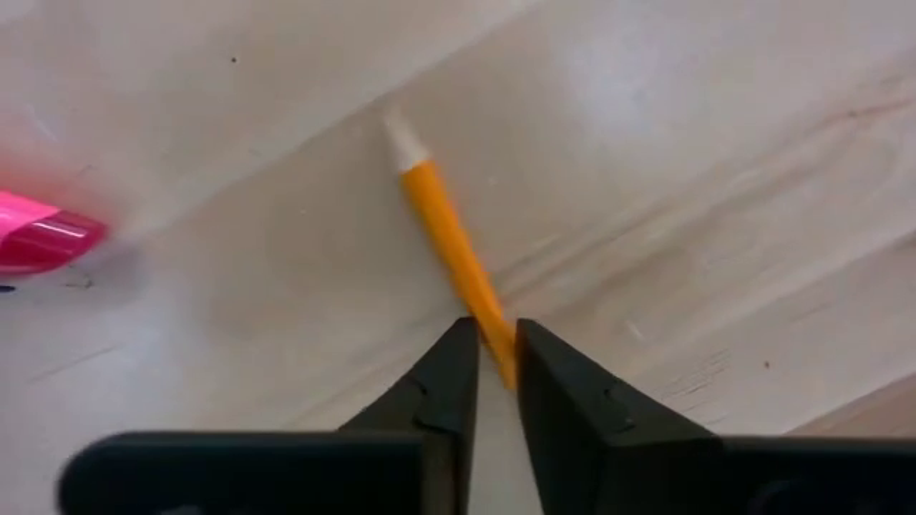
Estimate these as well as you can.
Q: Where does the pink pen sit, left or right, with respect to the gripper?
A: left
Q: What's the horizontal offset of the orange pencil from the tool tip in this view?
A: 1.4 centimetres left
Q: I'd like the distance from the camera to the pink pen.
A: 8.9 centimetres
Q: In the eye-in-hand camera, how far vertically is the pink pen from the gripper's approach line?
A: 2.9 centimetres up
